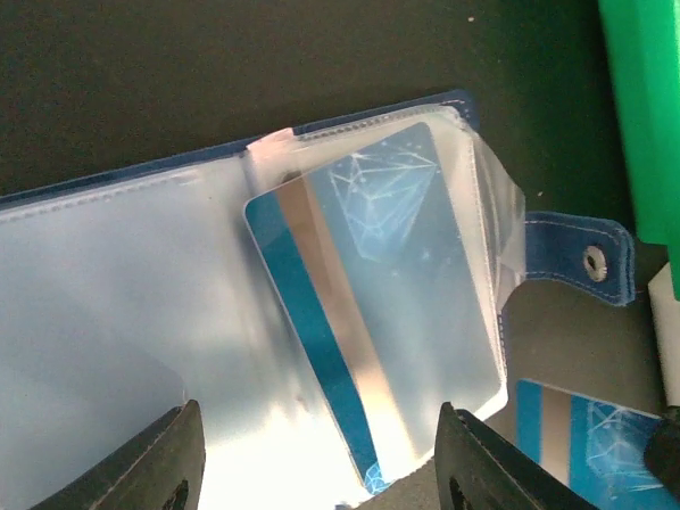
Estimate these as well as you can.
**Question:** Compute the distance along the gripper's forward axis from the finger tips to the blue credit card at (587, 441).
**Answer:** 28 millimetres more.

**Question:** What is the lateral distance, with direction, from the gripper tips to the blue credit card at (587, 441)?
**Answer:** Looks like 81 millimetres right.

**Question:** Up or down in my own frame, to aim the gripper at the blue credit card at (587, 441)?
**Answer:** Move down.

